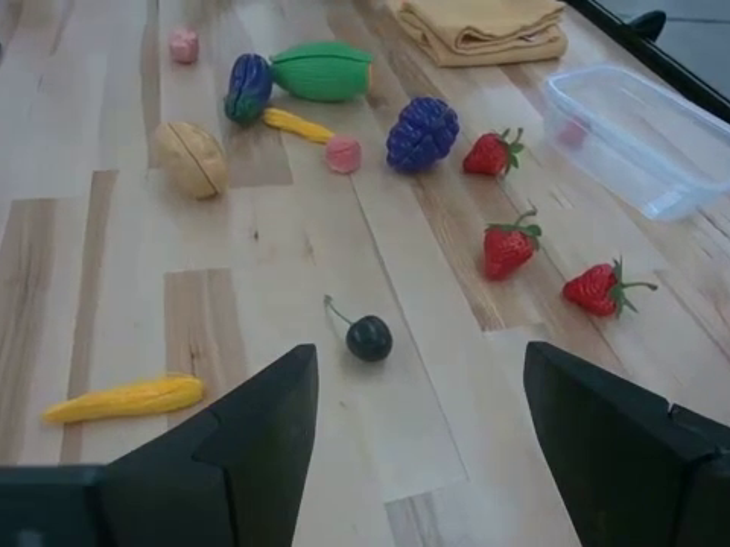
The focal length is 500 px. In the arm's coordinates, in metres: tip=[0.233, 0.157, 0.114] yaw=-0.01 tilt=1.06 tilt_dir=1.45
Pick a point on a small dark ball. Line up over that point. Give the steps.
Small dark ball: pixel (368, 333)
Where the gripper would land: (341, 522)
Offset right in the image ≈ 0.009 m
Offset up in the image ≈ 0.088 m
Image right, in the arm's axes = (cos(yaw), sin(yaw)) = (cos(-0.01), sin(-0.01)) = (1.000, -0.010)
Image up, in the arm's axes = (-sin(yaw), cos(yaw)) = (0.010, 1.000)
Move = offset right × image right + offset up × image up = 0.009 × (1.000, -0.010) + 0.088 × (0.010, 1.000) = (0.010, 0.088) m
Goal = tip + move = (0.233, 0.157) + (0.010, 0.088) = (0.243, 0.245) m
Length of the move = √(0.010² + 0.088²) = 0.089 m
Lined up before moving (within 0.02 m)? 0.089 ≥ 0.02, so no
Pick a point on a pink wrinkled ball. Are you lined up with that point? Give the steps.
Pink wrinkled ball: pixel (341, 152)
Where the gripper would land: (341, 522)
Offset right in the image ≈ -0.012 m
Offset up in the image ≈ 0.252 m
Image right, in the arm's axes = (cos(yaw), sin(yaw)) = (cos(-0.01), sin(-0.01)) = (1.000, -0.010)
Image up, in the arm's axes = (-sin(yaw), cos(yaw)) = (0.010, 1.000)
Move = offset right × image right + offset up × image up = -0.012 × (1.000, -0.010) + 0.252 × (0.010, 1.000) = (-0.009, 0.252) m
Goal = tip + move = (0.233, 0.157) + (-0.009, 0.252) = (0.224, 0.409) m
Length of the move = √((-0.009)² + 0.252²) = 0.252 m
Lined up (within 0.02 m)? 0.252 ≥ 0.02, so no
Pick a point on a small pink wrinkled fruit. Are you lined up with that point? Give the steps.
Small pink wrinkled fruit: pixel (183, 44)
Where the gripper would land: (341, 522)
Offset right in the image ≈ -0.159 m
Offset up in the image ≈ 0.383 m
Image right, in the arm's axes = (cos(yaw), sin(yaw)) = (cos(-0.01), sin(-0.01)) = (1.000, -0.010)
Image up, in the arm's axes = (-sin(yaw), cos(yaw)) = (0.010, 1.000)
Move = offset right × image right + offset up × image up = -0.159 × (1.000, -0.010) + 0.383 × (0.010, 1.000) = (-0.155, 0.385) m
Goal = tip + move = (0.233, 0.157) + (-0.155, 0.385) = (0.078, 0.542) m
Length of the move = √((-0.155)² + 0.385²) = 0.415 m
Lined up (within 0.02 m)? 0.415 ≥ 0.02, so no
